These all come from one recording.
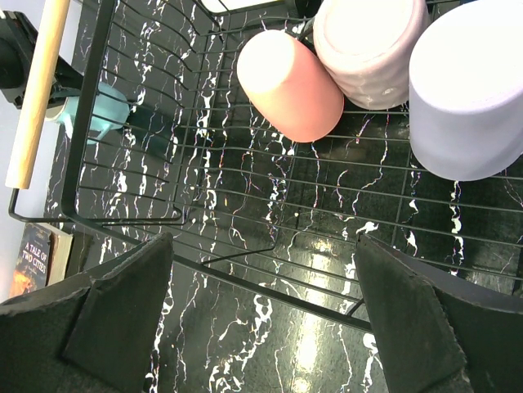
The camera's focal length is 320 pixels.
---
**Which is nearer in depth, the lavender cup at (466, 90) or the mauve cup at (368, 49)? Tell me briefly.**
The lavender cup is in front.

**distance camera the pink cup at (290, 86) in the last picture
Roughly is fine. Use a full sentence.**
The camera is 10 inches from the pink cup at (290, 86) in the last picture.

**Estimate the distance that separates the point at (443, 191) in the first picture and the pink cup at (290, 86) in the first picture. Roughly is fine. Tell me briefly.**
They're about 7 inches apart.

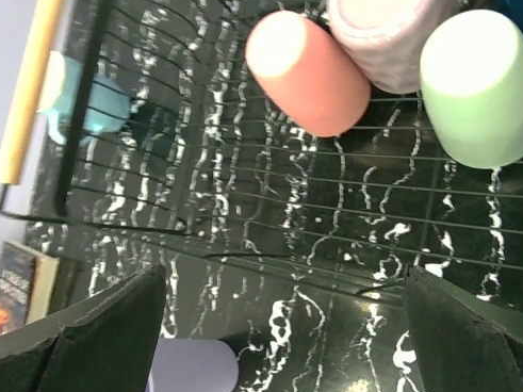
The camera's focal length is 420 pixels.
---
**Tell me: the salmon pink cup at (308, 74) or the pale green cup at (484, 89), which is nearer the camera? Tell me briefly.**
Closer: the pale green cup

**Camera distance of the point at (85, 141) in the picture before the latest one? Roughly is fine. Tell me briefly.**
About 13 inches.

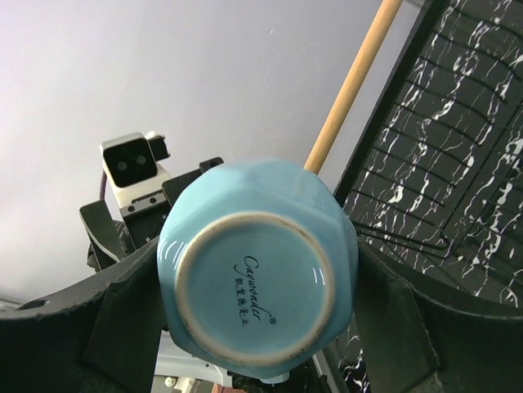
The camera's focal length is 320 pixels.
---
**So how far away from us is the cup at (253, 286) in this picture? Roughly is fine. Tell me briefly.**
About 4 inches from the camera.

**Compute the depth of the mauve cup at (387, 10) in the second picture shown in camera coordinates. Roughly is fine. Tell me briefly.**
About 11 inches.

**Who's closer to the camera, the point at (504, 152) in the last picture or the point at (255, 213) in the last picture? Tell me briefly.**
The point at (255, 213) in the last picture is closest.

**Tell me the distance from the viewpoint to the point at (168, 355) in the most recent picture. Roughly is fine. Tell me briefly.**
I'd say 21 inches.

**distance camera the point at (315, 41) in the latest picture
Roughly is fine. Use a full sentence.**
The point at (315, 41) in the latest picture sits about 27 inches away.

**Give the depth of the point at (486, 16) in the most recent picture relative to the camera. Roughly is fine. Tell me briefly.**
Close to 18 inches.

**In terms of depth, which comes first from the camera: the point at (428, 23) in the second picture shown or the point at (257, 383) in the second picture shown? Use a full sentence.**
The closer one is the point at (428, 23) in the second picture shown.

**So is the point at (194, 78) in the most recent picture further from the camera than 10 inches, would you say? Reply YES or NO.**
YES.

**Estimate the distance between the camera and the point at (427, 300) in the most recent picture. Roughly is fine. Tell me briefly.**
Around 3 inches.

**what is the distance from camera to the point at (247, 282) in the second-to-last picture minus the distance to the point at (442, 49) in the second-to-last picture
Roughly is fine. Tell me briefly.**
The gap is 9 inches.

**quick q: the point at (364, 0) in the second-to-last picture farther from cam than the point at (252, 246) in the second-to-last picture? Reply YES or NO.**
NO.

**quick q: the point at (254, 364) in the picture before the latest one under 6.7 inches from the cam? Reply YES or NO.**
NO.

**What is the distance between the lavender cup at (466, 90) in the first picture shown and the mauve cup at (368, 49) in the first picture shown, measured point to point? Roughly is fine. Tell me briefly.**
It comes to 4 inches.

